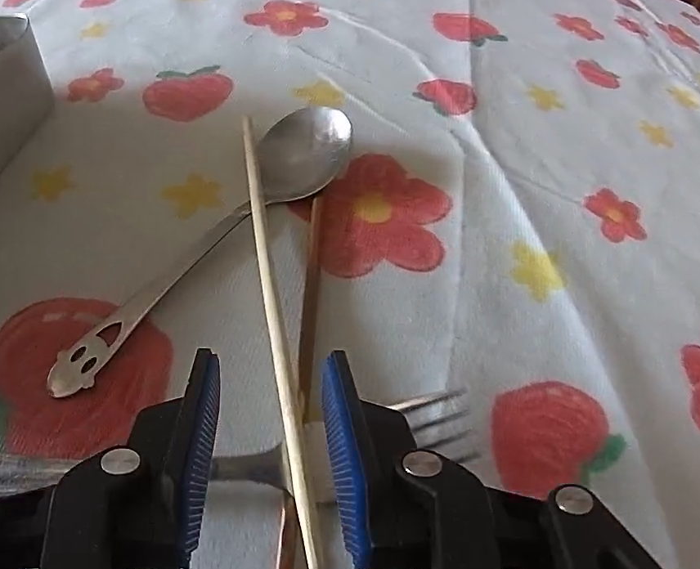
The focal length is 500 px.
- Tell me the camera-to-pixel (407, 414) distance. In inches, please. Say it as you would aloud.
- Six inches
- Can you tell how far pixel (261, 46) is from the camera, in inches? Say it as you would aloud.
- Eleven inches
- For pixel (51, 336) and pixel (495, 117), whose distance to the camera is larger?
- Pixel (495, 117)
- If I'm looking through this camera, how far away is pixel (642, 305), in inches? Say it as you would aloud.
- Eight inches
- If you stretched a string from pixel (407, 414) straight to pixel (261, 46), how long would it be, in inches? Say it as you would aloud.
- Nine inches
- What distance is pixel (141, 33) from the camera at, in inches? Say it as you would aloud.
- Eleven inches
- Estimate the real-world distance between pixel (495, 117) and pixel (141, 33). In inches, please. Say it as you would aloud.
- Nine inches
